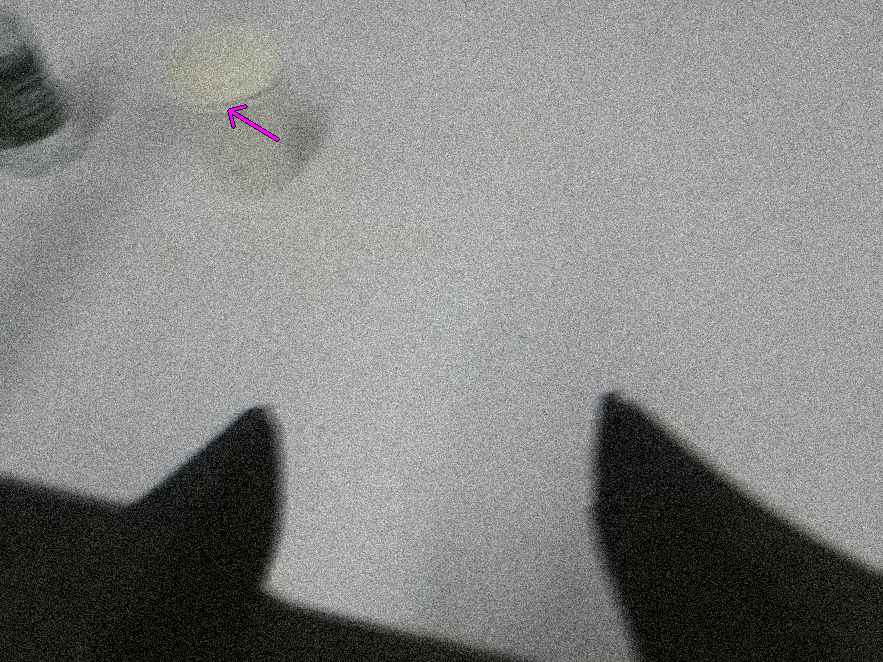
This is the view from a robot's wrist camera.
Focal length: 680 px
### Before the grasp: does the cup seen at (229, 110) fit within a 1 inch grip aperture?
No.

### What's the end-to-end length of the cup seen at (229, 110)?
4.1 inches.

